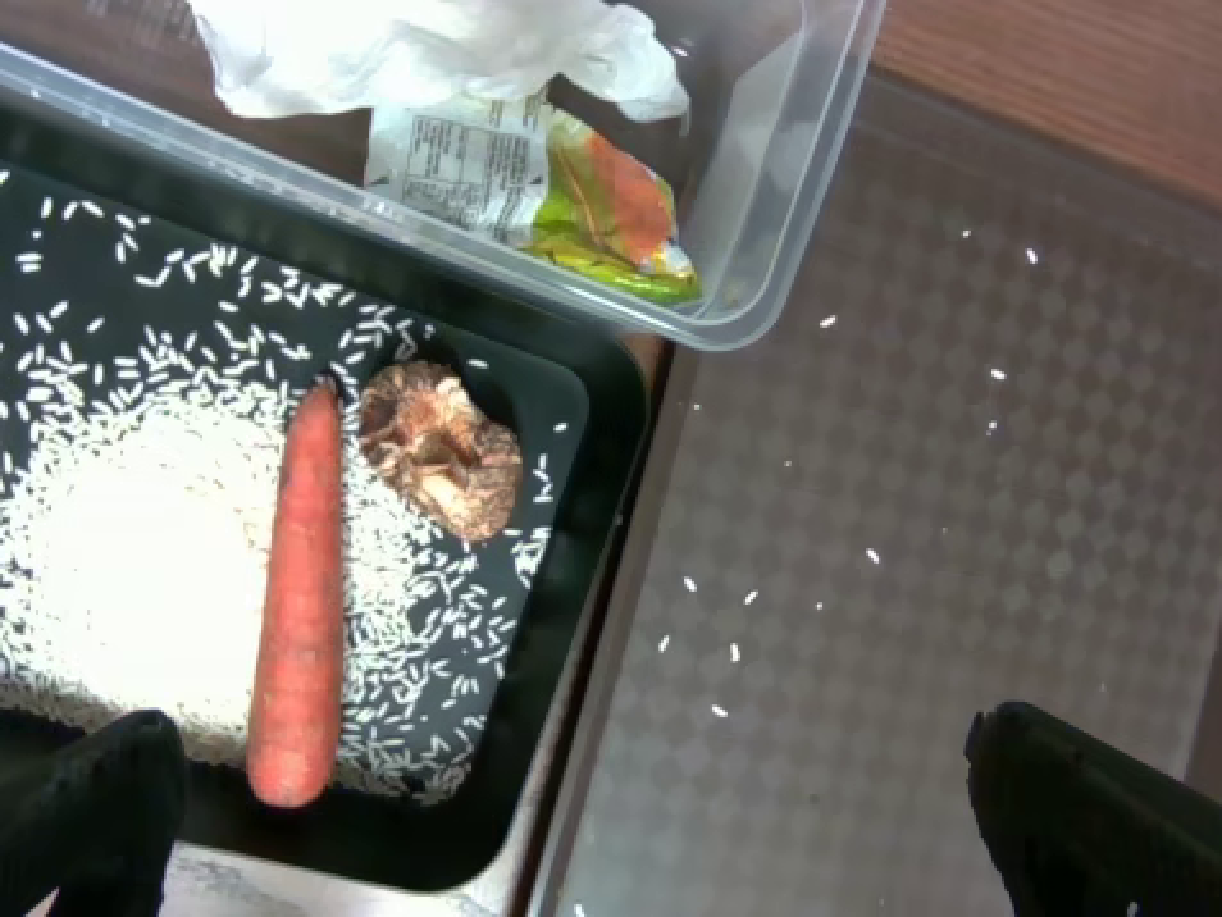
breadth of the carrot	2.3 cm
the carrot size along longest axis	13.3 cm
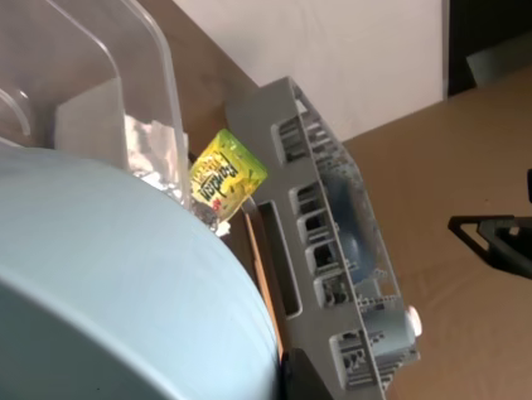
breadth of the yellow-green packet	5.4 cm
